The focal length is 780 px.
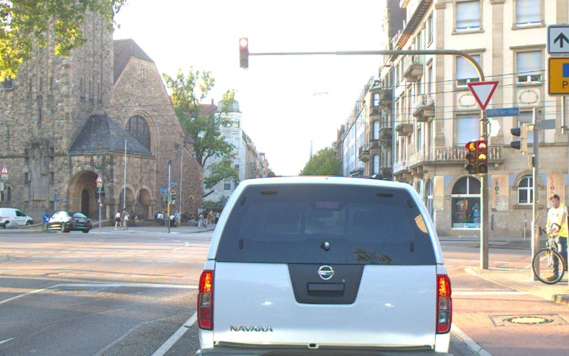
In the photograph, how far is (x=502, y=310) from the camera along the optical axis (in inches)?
456

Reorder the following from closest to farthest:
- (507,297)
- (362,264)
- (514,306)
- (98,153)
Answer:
(362,264) < (514,306) < (507,297) < (98,153)

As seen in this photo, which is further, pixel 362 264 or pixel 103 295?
pixel 103 295

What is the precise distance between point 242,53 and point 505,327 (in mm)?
14083

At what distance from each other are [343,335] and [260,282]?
0.65 metres

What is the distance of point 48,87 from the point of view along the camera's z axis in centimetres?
7978

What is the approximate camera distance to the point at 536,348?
28.1 ft

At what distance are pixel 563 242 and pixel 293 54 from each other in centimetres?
955

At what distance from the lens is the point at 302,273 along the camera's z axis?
5.25 metres

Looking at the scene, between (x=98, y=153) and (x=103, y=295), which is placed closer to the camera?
(x=103, y=295)

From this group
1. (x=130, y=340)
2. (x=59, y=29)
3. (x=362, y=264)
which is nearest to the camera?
(x=362, y=264)

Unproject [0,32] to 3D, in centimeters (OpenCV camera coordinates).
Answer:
(-926, -450, 2649)

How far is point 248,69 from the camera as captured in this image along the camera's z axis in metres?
22.6

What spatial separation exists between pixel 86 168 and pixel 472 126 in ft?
136

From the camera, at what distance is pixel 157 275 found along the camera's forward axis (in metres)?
17.9

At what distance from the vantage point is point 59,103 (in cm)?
7896

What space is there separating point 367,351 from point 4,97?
271 feet

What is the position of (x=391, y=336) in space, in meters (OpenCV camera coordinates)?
(0.71, 1.00, 5.13)

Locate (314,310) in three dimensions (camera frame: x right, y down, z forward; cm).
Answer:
(20, 83, 516)

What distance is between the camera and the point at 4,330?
10.2 meters

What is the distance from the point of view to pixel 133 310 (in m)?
11.6

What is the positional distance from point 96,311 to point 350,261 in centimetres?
736

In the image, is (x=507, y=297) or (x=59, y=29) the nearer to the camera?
(x=507, y=297)
